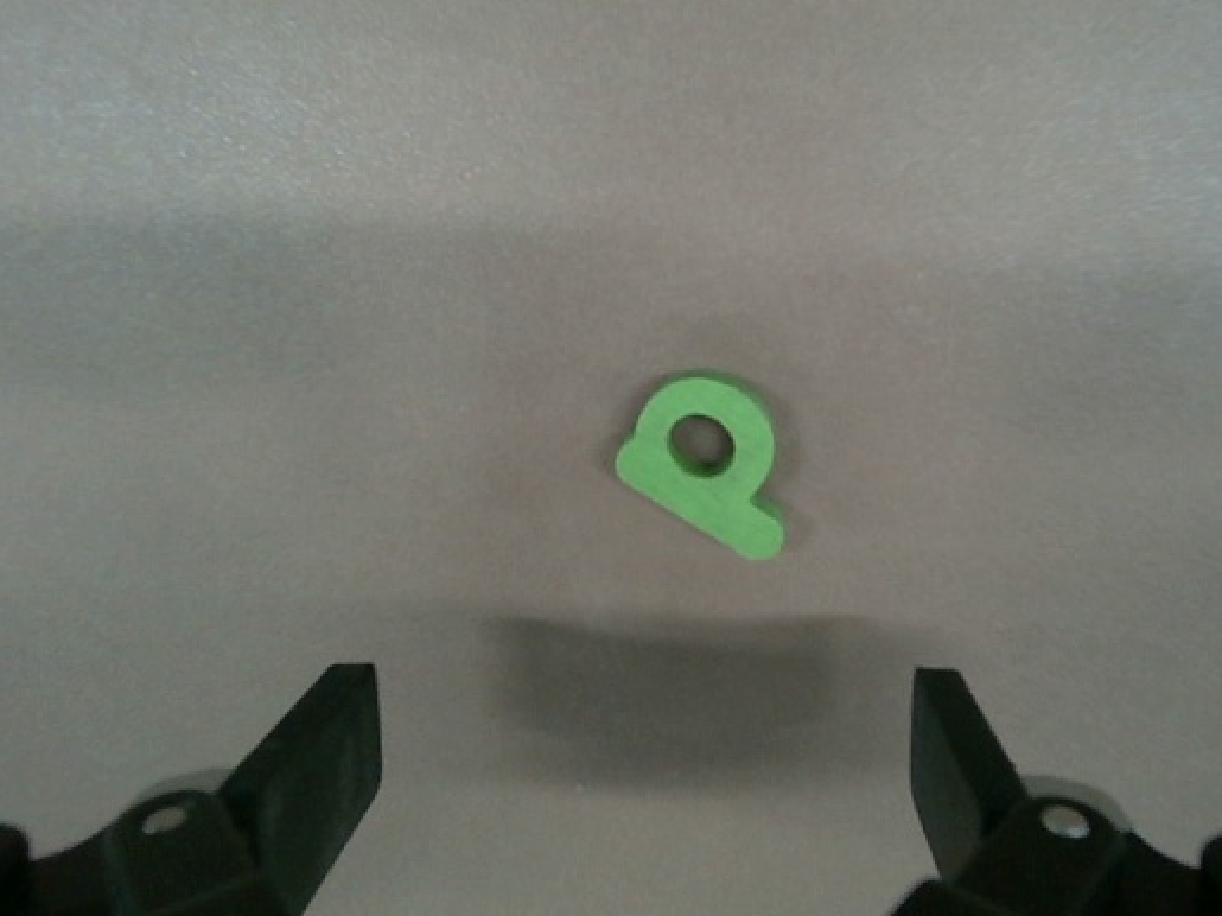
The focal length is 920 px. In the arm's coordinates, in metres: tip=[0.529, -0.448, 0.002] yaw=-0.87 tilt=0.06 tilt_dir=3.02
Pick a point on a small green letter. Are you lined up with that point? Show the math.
Small green letter: at (720, 499)
Spot straight below the gripper: (648, 703)
Offset right in the image ≈ 0.014 m
Offset up in the image ≈ 0.042 m
Image right, in the arm's axes = (cos(yaw), sin(yaw)) = (cos(-0.87), sin(-0.87)) = (0.645, -0.764)
Image up, in the arm's axes = (-sin(yaw), cos(yaw)) = (0.764, 0.645)
Move = offset right * image right + offset up * image up = 0.014 * (0.645, -0.764) + 0.042 * (0.764, 0.645) = (0.041, 0.016) m
Target = tip + move = (0.529, -0.448) + (0.041, 0.016) = (0.570, -0.432) m
Length of the move = sqrt(0.041^2 + 0.016^2) = 0.044 m
Lined up (within 0.02 m)? 0.044 >= 0.02, so no
